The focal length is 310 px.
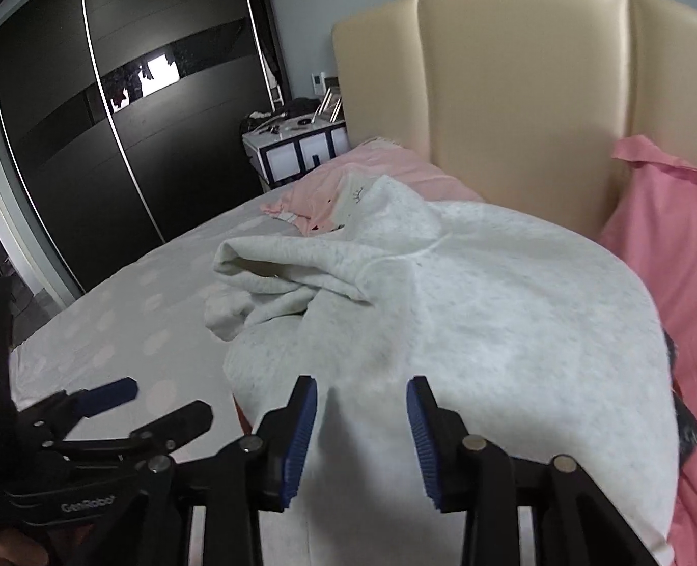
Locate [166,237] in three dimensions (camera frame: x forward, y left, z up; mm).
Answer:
(1718, 1153, 295)

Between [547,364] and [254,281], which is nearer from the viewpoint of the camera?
[547,364]

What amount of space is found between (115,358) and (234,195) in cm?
145.6

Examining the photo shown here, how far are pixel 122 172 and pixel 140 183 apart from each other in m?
0.141

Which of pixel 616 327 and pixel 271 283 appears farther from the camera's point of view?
pixel 271 283

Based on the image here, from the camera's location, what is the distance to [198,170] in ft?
5.268

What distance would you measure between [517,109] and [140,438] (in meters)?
0.635

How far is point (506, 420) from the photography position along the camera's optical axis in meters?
0.141

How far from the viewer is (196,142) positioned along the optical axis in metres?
1.509

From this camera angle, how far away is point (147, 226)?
161.8cm

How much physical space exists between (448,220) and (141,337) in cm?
64.1

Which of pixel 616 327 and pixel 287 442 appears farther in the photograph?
pixel 616 327

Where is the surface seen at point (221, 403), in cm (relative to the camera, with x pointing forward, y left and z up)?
(41.9, 19.5, -18.0)

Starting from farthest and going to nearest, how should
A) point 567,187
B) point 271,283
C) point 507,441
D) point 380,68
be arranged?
point 380,68 → point 567,187 → point 271,283 → point 507,441

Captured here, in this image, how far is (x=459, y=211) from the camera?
0.313 m

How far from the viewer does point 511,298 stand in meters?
0.184

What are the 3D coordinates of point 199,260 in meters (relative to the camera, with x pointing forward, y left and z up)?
(0.748, 0.388, 0.061)

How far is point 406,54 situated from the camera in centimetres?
59.7

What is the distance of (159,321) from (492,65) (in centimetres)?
84.8

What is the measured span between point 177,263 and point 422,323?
788 mm

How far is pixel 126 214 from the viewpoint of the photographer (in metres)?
1.505

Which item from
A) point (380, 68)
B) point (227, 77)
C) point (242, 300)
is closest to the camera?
point (242, 300)

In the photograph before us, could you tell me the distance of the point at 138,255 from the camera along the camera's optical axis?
1669 mm
